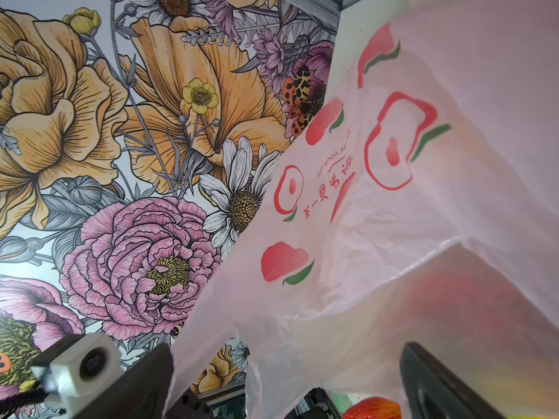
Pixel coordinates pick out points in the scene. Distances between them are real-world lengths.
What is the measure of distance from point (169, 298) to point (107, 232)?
202 millimetres

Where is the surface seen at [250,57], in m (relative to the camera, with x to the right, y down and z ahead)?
(-0.058, -0.292, 0.503)

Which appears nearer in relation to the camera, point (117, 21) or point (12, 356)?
point (117, 21)

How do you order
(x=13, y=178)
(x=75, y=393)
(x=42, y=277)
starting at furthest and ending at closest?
(x=42, y=277), (x=13, y=178), (x=75, y=393)

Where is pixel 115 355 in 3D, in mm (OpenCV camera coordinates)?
(-137, 114, 194)

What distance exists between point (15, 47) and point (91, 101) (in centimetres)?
9.6

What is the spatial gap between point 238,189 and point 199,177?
0.09m

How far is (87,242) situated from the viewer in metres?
0.47

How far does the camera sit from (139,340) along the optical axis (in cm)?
57.4

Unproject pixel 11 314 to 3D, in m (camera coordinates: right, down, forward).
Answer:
(-0.508, 0.187, 0.451)

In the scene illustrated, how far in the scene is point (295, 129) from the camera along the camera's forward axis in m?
0.59

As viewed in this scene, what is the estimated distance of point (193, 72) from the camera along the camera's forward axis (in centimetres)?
46.7

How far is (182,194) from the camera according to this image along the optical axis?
0.52 metres

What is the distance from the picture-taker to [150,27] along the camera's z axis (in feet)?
1.39

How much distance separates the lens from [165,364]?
0.286 feet

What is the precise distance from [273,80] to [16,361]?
2.497 ft

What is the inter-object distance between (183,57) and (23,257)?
1.463ft

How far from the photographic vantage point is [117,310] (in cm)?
53.2

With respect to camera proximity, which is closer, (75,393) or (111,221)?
(75,393)

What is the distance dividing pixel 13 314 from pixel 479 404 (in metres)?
0.70

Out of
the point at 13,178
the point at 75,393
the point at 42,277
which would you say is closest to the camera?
the point at 75,393

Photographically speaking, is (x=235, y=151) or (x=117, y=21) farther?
(x=235, y=151)

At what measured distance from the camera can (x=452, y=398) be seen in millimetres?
63
